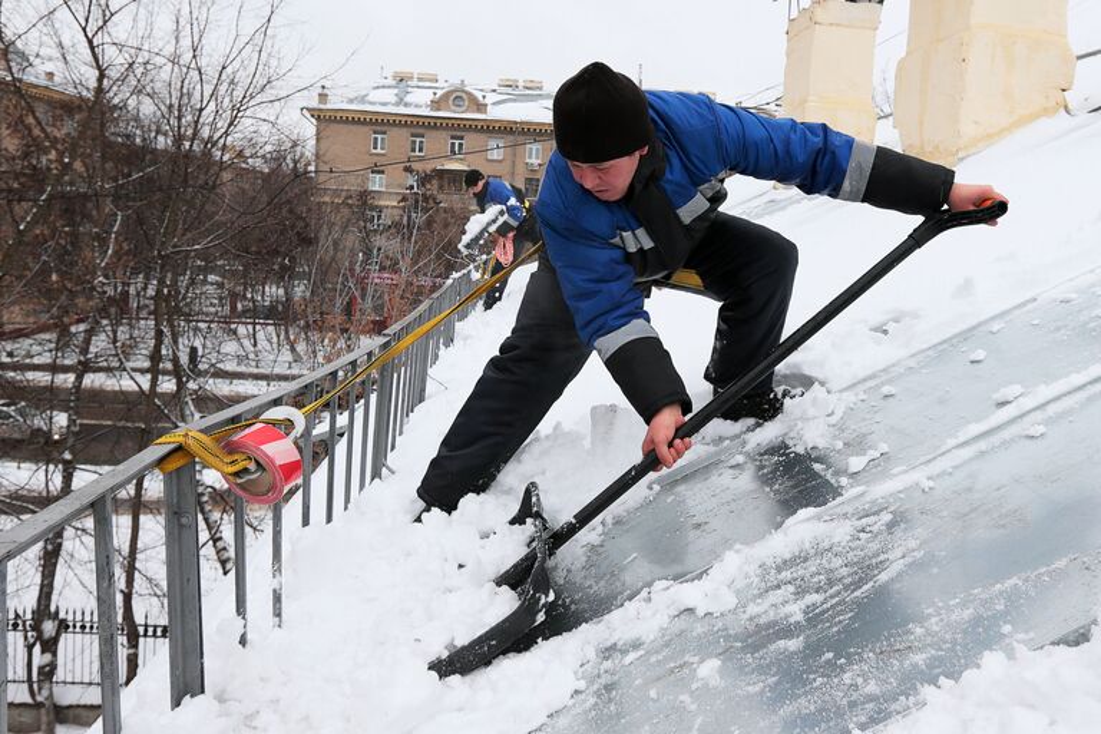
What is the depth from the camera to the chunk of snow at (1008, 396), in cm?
277.0
